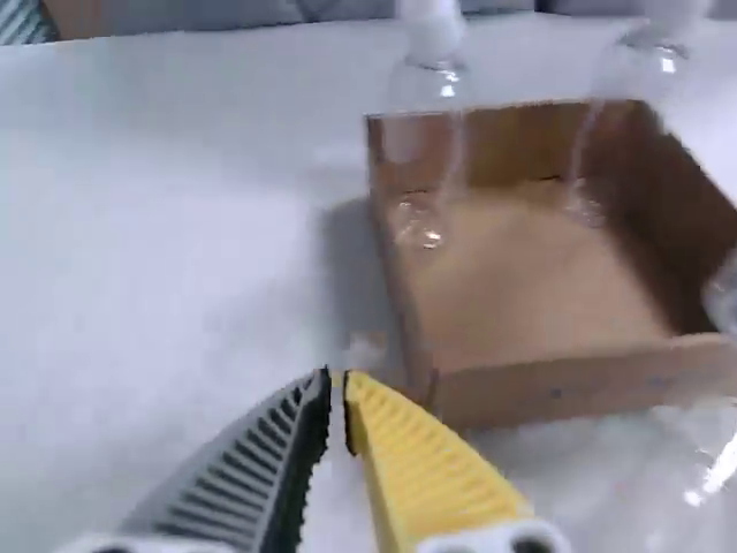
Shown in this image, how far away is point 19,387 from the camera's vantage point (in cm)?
23.6

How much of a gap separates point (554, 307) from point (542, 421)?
0.063 m

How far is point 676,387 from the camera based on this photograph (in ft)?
0.698

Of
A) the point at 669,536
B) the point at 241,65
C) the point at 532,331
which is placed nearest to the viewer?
the point at 669,536

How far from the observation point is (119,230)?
296 millimetres

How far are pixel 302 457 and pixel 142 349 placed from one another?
176 millimetres

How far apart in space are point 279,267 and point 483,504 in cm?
21.0

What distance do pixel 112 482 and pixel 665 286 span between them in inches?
10.73

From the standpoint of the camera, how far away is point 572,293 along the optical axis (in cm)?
26.6

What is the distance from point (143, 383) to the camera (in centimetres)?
23.8

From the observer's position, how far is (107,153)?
13.32 inches

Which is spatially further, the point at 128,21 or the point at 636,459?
the point at 128,21

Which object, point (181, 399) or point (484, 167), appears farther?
point (484, 167)

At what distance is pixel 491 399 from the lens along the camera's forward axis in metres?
0.201

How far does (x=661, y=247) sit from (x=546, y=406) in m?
0.125

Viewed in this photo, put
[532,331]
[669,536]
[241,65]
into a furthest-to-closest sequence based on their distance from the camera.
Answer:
[241,65] → [532,331] → [669,536]

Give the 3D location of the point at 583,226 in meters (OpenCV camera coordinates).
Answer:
(0.121, -0.030, 0.295)

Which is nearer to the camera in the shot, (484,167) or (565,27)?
(484,167)

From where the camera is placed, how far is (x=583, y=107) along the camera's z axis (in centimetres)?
28.8

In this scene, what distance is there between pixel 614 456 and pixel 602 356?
6.0 cm

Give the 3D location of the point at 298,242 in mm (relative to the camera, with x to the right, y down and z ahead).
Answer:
(-40, -20, 290)

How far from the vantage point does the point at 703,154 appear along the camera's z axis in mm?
333

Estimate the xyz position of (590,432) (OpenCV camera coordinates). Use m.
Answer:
(0.094, 0.065, 0.222)
